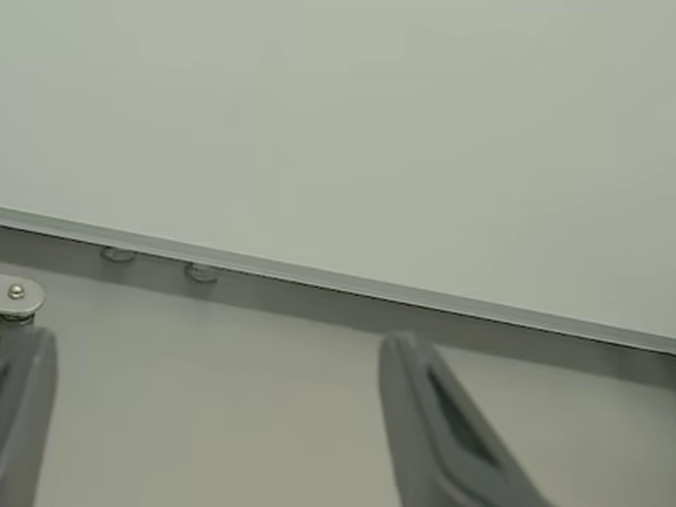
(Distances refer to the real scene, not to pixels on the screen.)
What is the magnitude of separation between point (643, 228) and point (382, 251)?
25.4 cm

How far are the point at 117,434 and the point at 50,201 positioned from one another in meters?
0.248

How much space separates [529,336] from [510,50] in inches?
15.16

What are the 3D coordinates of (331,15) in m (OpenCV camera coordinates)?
(-0.007, -0.199, 0.718)

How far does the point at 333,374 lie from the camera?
0.851 meters

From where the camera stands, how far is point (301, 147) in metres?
0.777

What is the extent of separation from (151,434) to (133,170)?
25.5 centimetres

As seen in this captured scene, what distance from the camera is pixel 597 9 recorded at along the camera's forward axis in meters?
0.740

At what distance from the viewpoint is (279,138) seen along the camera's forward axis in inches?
30.37

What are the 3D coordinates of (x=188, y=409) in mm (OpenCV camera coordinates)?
(-139, 147, 746)

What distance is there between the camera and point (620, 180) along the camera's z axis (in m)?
0.827

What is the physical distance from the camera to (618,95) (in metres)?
0.783

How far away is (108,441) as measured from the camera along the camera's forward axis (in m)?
0.685

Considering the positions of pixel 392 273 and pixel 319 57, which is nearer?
pixel 319 57

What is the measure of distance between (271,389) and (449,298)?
0.216 metres

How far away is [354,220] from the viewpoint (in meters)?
0.822

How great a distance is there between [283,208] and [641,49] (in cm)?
33.7

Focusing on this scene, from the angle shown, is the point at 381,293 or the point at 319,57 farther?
the point at 381,293

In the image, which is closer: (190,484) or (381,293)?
(190,484)

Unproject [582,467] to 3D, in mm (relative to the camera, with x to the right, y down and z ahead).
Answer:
(249, 219, 844)

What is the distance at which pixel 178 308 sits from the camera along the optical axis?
87.0 cm
